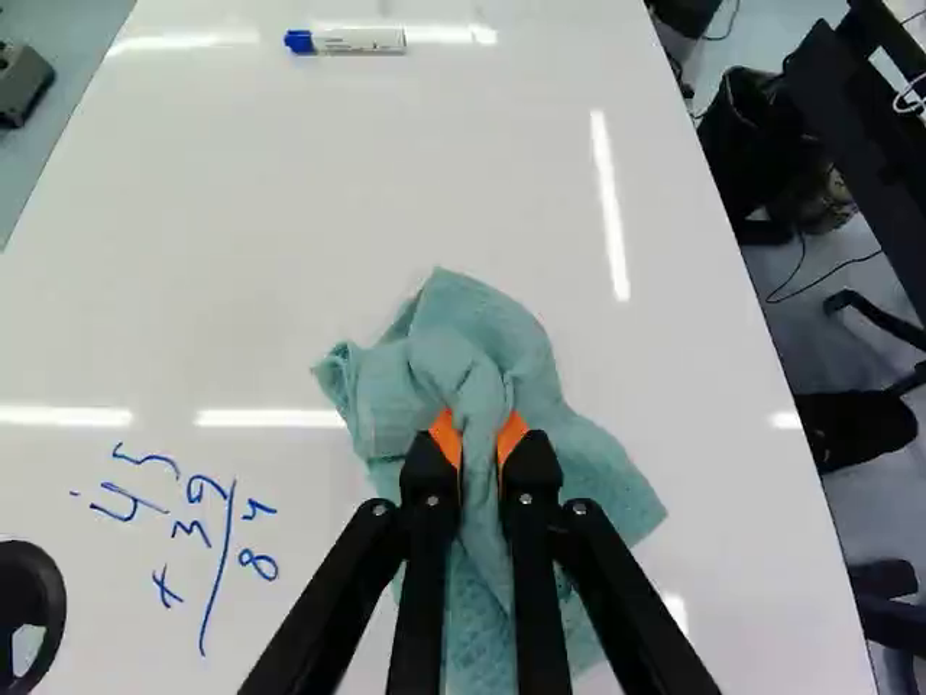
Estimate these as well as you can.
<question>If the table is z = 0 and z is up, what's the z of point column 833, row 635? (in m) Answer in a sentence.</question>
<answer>Point column 833, row 635 is 0.000 m above the table.</answer>
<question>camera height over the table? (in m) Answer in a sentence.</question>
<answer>The camera is 0.227 m above the table.</answer>
